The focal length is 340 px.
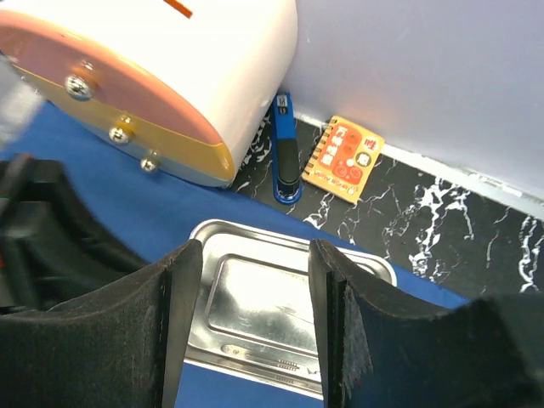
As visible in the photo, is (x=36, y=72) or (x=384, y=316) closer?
(x=384, y=316)

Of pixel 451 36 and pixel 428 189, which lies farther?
pixel 428 189

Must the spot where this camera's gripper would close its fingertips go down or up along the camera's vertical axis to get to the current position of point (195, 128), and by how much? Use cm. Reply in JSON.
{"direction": "up", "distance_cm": 7.8}

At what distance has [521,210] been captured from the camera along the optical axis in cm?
43.7

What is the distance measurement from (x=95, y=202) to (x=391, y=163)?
40.4 cm

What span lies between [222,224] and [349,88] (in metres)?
0.227

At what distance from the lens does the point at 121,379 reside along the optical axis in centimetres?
6.7

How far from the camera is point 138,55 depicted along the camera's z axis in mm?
221

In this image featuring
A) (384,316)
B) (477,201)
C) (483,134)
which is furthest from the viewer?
(477,201)

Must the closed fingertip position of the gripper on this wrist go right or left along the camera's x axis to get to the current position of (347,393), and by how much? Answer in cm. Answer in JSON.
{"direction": "right", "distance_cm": 2.7}

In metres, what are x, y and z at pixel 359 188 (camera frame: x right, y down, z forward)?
(0.115, -0.025, 0.440)

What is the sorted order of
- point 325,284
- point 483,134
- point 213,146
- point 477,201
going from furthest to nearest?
point 477,201, point 483,134, point 213,146, point 325,284

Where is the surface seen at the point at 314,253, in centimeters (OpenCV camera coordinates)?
(1.6, 1.8, 13.1)

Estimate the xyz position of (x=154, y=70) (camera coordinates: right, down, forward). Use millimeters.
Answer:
(-80, -92, 224)

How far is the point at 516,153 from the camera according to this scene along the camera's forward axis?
0.387m

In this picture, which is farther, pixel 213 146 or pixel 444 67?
pixel 444 67

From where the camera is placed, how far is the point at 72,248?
0.167 m

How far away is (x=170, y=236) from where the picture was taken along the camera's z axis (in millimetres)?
431

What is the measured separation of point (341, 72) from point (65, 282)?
34.8cm

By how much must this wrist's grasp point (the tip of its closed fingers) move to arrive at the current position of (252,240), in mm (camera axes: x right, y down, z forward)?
(-17, 25, 280)

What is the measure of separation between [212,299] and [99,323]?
36.9 centimetres

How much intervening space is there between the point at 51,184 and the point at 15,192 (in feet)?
0.056

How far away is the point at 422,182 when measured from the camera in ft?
1.478

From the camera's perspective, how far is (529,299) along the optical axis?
0.034m

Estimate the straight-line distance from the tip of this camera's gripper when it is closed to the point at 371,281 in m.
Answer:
0.067

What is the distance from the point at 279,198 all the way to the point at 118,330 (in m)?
0.382

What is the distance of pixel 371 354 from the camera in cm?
6.3
